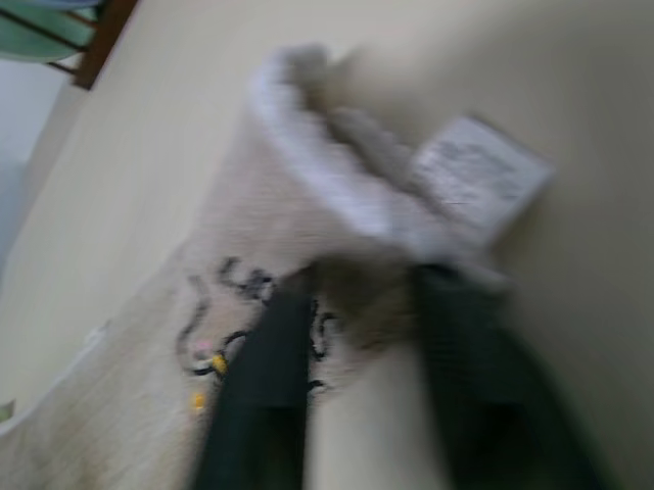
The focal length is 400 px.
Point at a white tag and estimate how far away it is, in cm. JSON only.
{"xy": [468, 168], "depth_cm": 9.5}
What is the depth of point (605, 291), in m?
0.074
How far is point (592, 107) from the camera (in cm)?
8.1
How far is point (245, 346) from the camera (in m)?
0.073
